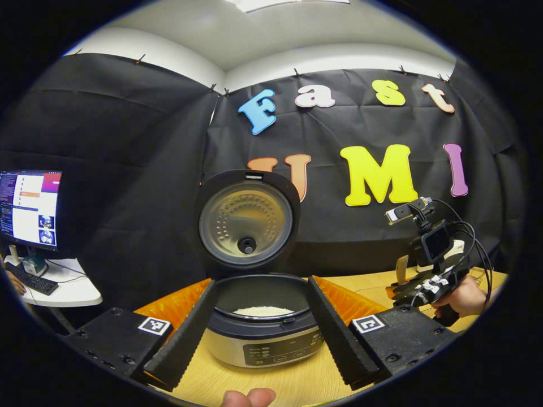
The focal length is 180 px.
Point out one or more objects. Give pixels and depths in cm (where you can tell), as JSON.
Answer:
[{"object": "monitor", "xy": [28, 206]}, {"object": "rice cooker", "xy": [266, 339], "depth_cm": 14.3}]

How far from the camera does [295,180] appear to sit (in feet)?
2.60

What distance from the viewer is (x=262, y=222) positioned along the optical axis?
1.201ft

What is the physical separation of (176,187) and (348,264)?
918 millimetres

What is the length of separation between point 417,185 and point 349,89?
2.151 ft

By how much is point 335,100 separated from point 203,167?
83.1cm

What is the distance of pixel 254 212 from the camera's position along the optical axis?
0.35 metres

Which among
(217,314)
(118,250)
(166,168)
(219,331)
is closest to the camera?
(219,331)

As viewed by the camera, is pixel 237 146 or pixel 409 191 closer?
pixel 409 191

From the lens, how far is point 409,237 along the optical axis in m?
0.58

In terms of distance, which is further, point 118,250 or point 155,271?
point 155,271

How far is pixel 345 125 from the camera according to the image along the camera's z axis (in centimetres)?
71.8

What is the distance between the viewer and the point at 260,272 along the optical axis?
37.7cm

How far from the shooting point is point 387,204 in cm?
62.4

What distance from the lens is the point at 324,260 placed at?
704 millimetres

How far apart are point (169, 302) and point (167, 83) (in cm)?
118.6

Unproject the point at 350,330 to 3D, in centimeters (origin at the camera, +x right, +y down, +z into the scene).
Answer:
(4.0, 7.1, 6.1)

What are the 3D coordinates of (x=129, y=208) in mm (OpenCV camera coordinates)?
(-640, 26, 627)
